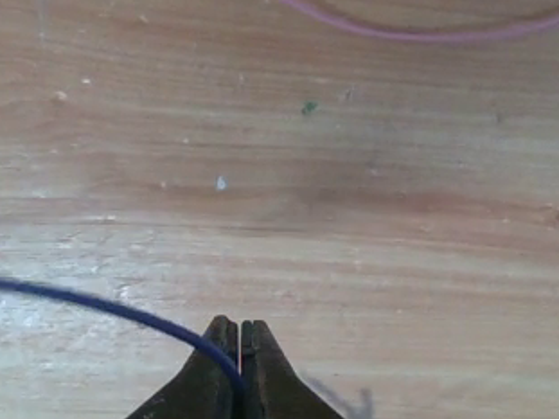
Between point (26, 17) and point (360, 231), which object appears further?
point (360, 231)

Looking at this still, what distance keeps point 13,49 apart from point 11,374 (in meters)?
0.084

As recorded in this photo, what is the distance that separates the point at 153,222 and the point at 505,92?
3.44 inches

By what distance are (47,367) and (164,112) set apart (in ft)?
0.246

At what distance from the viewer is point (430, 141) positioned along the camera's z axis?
6.58 inches

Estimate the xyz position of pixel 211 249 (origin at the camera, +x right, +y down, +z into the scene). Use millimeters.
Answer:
(-17, 10, 171)

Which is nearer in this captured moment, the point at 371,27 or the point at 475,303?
the point at 371,27

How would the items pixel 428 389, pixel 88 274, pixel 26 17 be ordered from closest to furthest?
1. pixel 26 17
2. pixel 88 274
3. pixel 428 389

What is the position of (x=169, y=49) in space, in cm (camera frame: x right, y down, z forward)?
(-2.4, -3.4, 15.1)

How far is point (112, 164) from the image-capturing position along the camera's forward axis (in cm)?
15.9

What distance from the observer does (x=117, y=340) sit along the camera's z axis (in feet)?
0.582

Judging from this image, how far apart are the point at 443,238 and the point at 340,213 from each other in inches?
1.09

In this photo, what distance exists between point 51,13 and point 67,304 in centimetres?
7.0

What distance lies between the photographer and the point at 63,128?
0.155 metres

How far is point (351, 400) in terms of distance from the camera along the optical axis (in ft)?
0.635

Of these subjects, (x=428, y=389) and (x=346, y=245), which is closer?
(x=346, y=245)

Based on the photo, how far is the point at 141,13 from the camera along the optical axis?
148 millimetres

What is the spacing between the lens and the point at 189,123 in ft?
0.519

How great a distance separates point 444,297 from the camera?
184 mm

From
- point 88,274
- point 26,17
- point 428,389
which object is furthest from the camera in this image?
point 428,389

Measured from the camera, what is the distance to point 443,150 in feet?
0.553

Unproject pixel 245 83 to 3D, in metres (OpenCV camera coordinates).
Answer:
(-0.008, -0.028, 0.156)

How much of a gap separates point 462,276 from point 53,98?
0.360 ft
